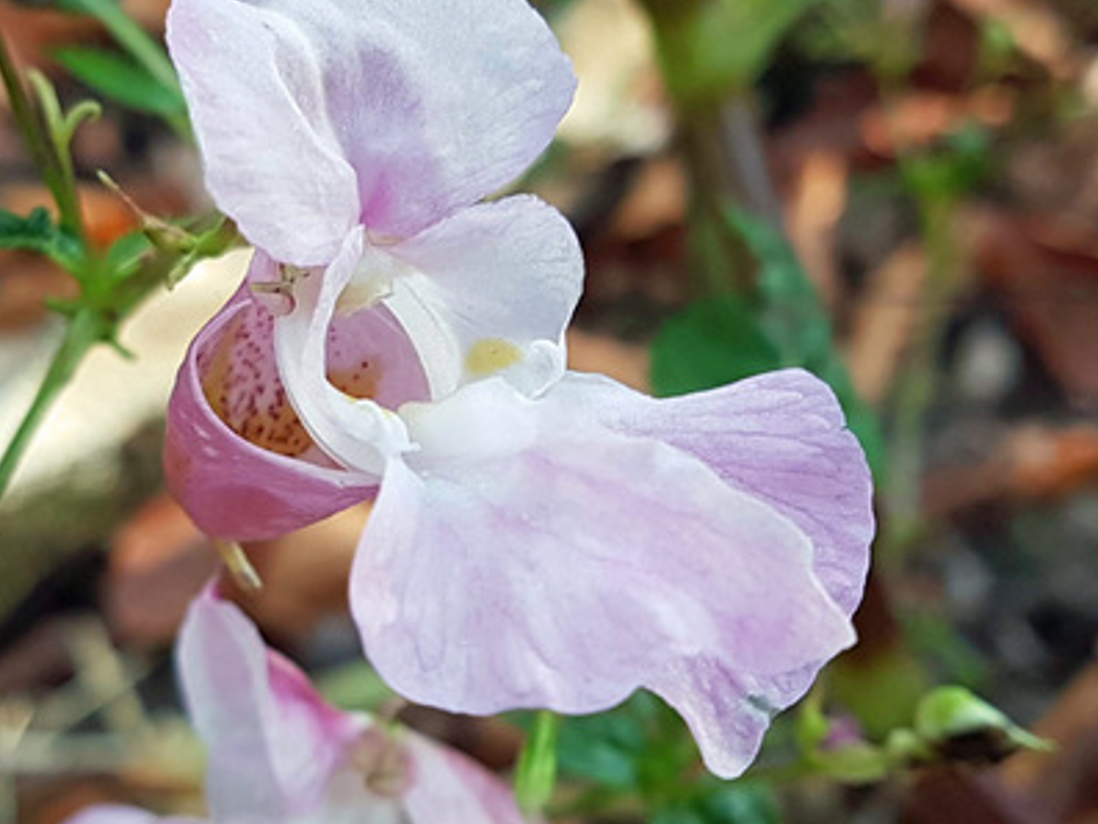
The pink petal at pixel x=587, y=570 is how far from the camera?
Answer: 8.1 centimetres
